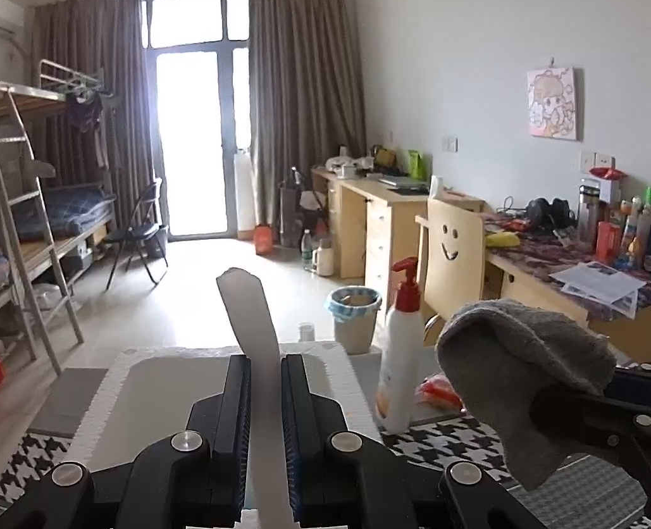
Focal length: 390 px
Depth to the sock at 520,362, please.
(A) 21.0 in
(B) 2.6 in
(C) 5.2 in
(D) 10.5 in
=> (C)
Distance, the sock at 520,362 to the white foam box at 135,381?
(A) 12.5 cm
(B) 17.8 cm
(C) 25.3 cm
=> (C)
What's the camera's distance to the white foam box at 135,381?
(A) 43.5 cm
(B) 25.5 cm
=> (B)
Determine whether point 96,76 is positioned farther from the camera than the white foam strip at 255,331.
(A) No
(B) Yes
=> (B)
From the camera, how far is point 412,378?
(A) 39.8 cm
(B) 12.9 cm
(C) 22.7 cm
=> (A)
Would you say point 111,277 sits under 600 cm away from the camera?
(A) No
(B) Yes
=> (B)
